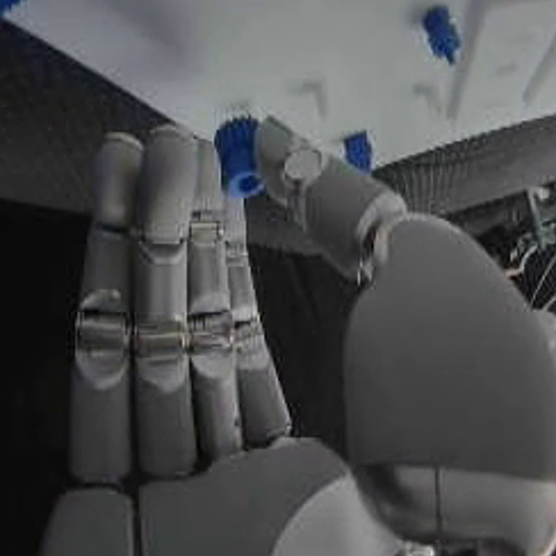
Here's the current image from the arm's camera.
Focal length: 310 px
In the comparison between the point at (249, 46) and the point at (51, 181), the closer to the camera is the point at (249, 46).
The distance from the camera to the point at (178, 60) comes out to 11.9 cm.
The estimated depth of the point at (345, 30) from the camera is 11.9 cm.
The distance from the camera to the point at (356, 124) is 20.1 cm.
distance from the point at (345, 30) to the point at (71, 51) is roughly 11.7 cm
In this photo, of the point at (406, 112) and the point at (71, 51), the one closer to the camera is the point at (71, 51).
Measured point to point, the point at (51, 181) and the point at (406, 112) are 25.4 cm apart.
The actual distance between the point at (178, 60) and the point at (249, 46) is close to 3.2 cm.
